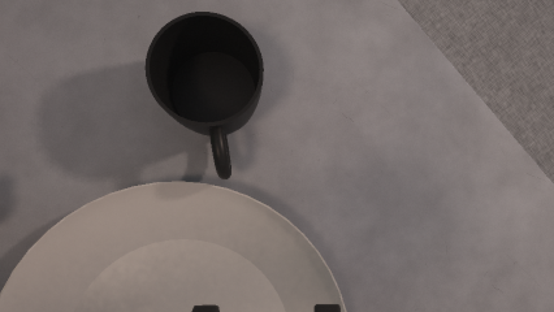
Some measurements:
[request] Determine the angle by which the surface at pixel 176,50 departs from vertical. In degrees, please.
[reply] 3°
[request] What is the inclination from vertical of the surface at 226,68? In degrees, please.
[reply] 90°
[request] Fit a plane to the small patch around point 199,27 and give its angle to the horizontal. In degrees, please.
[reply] 89°
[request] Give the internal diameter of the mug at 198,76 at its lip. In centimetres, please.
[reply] 7.2 cm
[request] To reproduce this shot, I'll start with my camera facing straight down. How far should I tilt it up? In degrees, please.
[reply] 7°
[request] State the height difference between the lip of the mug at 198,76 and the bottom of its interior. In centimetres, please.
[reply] 5.8 cm
